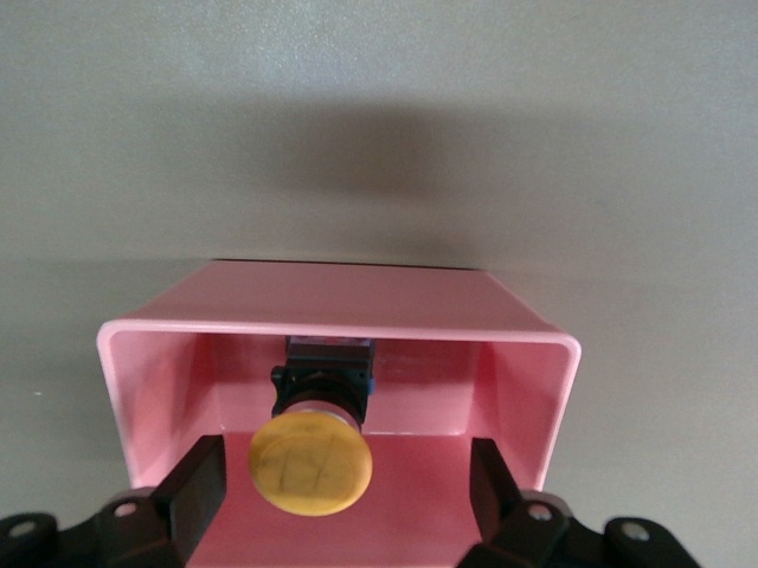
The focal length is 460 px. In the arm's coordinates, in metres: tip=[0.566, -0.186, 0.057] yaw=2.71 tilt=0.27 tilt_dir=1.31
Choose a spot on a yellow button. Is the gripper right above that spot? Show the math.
Yellow button: at (309, 462)
Spot straight below the gripper: (351, 452)
Error right in the image ≈ -0.012 m
Error up in the image ≈ 0.016 m (measured parallel to the ground, though from here the point appears below the landing spot)
Image right, in the arm's axes = (cos(yaw), sin(yaw)) = (cos(2.71), sin(2.71)) = (-0.908, 0.418)
Image up, in the arm's axes = (-sin(yaw), cos(yaw)) = (-0.418, -0.908)
Move = error right × image right + error up × image up = -0.012 × (-0.908, 0.418) + 0.016 × (-0.418, -0.908) = (0.004, -0.020) m
New position = tip + move = (0.566, -0.186) + (0.004, -0.020) = (0.570, -0.206) m
Distance to move = √(0.004² + (-0.020)²) = 0.02040 m
Lined up (within 0.02 m)? 0.02040 ≥ 0.02, so no
